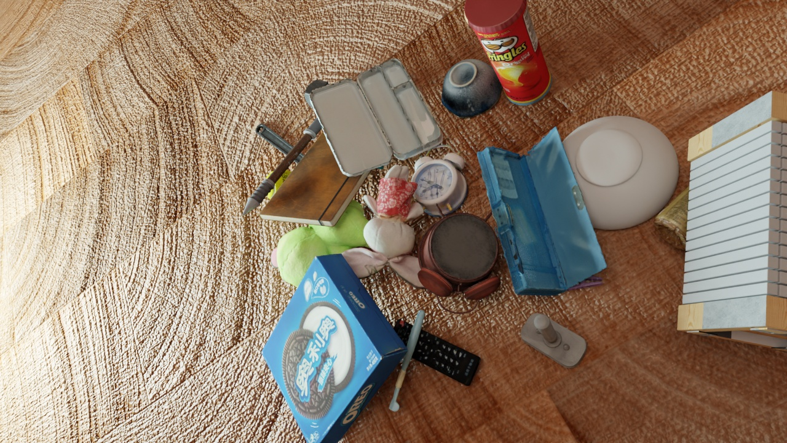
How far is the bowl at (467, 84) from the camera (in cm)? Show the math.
Edges: (441, 89), (502, 89)
Real size ≈ 10.3 cm
Size in the image = 502 - 441 = 61 px
Focal length ≈ 560 px
Distance from the camera = focal length × real size / size in the image = 560 × 10.3 / 61 = 94.6 cm
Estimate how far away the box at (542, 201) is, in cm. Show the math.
Edges: (506, 150), (550, 295)
Real size ≈ 21.6 cm
Size in the image = √((550 - 506)² + (295 - 150)²) = 152 px
Distance from the camera = focal length × real size / size in the image = 560 × 21.6 / 152 = 79.6 cm
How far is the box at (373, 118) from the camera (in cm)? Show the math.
Edges: (326, 141), (425, 102)
Real size ≈ 18.7 cm
Size in the image = √((425 - 326)² + (141 - 102)²) = 106 px
Distance from the camera = focal length × real size / size in the image = 560 × 18.7 / 106 = 98.8 cm
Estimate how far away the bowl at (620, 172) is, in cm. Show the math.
Edges: (600, 117), (639, 224)
Real size ≈ 16.3 cm
Size in the image = √((639 - 600)² + (224 - 117)²) = 114 px
Distance from the camera = focal length × real size / size in the image = 560 × 16.3 / 114 = 80.1 cm
